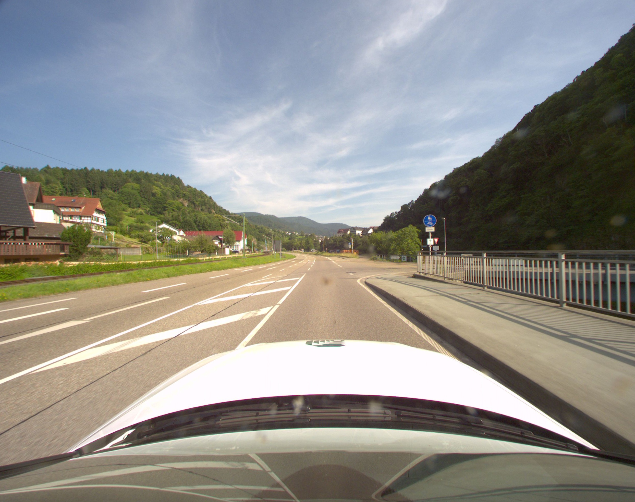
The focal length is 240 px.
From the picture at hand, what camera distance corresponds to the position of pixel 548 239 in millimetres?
71547

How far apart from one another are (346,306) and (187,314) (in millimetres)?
4135

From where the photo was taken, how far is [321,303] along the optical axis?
282 inches

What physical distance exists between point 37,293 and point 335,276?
12.5 metres

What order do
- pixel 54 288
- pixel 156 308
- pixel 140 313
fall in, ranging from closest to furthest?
pixel 140 313
pixel 156 308
pixel 54 288

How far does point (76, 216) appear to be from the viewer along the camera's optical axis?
7167 centimetres

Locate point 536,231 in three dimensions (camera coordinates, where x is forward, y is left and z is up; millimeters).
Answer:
(75063, -67902, 5586)

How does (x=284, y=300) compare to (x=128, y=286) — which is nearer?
(x=284, y=300)

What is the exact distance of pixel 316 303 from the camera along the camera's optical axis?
7121 mm

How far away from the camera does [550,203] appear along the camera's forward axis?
71.3m

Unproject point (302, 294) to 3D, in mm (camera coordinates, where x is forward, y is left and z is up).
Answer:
(8686, 709, -1626)

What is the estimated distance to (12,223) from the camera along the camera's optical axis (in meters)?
20.5

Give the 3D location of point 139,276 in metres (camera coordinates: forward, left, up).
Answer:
(13.68, 10.52, -1.51)

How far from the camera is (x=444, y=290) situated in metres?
7.52

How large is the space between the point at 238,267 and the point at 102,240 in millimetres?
44362

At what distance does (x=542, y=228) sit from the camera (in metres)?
74.1

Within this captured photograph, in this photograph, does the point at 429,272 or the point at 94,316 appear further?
the point at 429,272

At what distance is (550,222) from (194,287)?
9924cm

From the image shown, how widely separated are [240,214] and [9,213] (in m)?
23.0

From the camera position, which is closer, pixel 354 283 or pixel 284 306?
pixel 284 306

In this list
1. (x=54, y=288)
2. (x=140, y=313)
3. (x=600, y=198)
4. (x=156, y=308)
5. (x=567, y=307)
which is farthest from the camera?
(x=600, y=198)

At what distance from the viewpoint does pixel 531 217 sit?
7449 cm

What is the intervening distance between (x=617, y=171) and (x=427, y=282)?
320 ft
